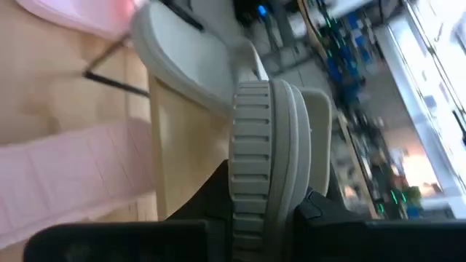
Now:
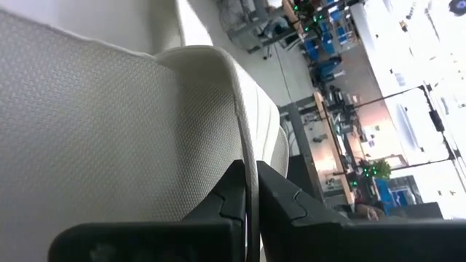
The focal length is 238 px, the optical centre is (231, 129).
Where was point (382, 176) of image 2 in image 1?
[413, 203]
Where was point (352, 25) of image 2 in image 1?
[377, 49]
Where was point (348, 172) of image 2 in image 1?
[375, 197]
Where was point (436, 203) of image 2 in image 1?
out of view
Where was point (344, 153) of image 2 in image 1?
[370, 177]
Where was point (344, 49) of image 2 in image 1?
[369, 73]
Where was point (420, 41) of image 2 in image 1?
[451, 65]
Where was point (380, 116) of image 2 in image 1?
[410, 142]
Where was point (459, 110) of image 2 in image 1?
out of view
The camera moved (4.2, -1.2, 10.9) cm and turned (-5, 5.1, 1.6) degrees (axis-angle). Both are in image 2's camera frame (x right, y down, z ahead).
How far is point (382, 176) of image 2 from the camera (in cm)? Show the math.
Match in image 1: (413, 203)
Lens distortion: small
With the camera's turn undone = (413, 203) rotated by (5, -5.1, -1.6) degrees = (380, 173)
Parallax in y = 173 - 176 = -3 px, too small to triangulate
Estimated depth: about 240.3 cm
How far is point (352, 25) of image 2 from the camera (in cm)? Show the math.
Match in image 1: (377, 49)
Lens distortion: small
With the camera's turn undone = (377, 49) rotated by (5, -5.1, -1.6) degrees = (351, 26)
Parallax in x = 351 - 352 = -1 px, too small to triangulate
Estimated depth: about 481.5 cm
